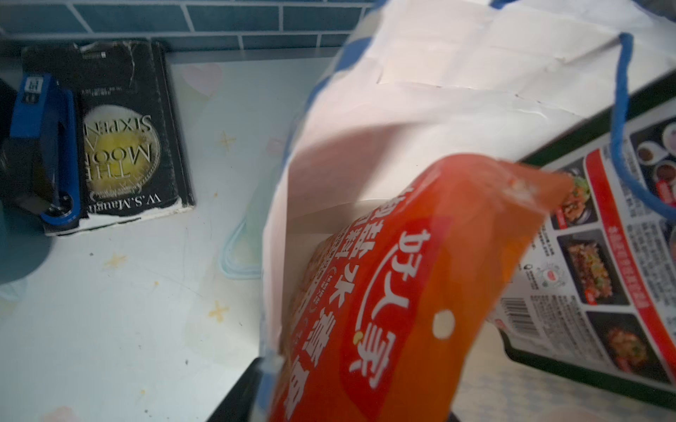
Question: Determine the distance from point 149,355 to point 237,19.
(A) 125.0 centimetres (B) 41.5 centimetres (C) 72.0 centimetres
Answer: B

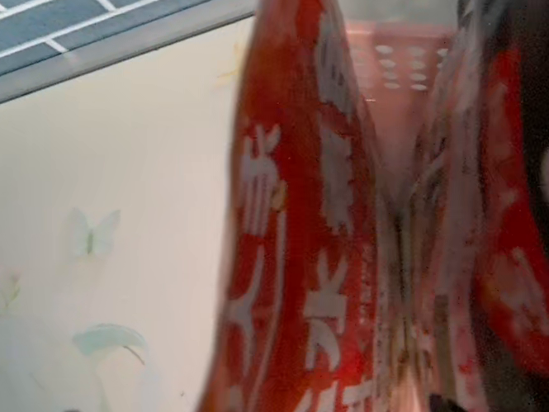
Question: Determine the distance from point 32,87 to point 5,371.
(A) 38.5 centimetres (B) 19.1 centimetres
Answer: B

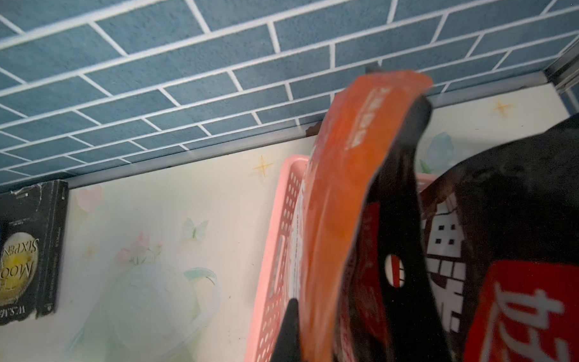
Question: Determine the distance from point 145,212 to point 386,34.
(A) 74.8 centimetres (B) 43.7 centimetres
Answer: B

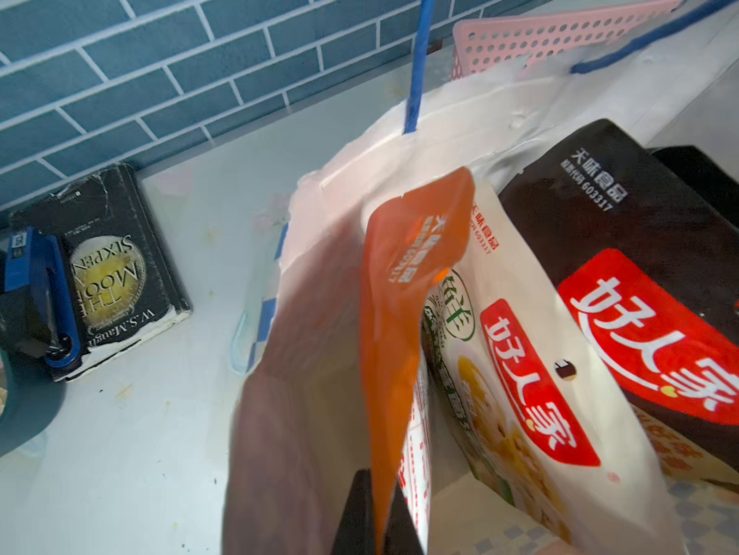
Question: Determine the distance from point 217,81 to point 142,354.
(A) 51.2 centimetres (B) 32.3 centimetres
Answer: B

